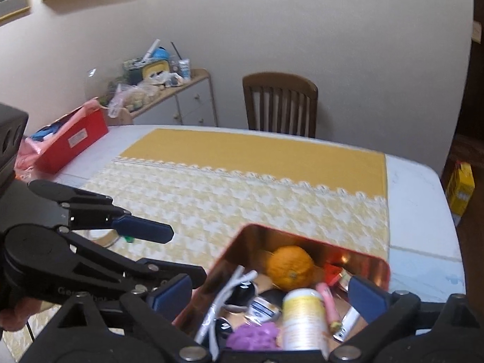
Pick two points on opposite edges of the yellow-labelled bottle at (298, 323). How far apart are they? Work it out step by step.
True size ≈ 4.3 cm
Edges: (282, 323), (326, 323)
Size in pixels = 326 - 282 = 44 px
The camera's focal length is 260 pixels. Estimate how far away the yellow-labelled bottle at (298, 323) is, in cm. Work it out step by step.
Depth = focal length × true size / size in pixels = 260 × 4.3 / 44 = 25.4 cm
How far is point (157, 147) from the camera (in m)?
0.647
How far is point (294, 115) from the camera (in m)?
1.180
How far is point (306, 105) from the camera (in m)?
1.093
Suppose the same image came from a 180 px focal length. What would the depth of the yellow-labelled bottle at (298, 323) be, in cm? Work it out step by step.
Depth = focal length × true size / size in pixels = 180 × 4.3 / 44 = 17.6 cm
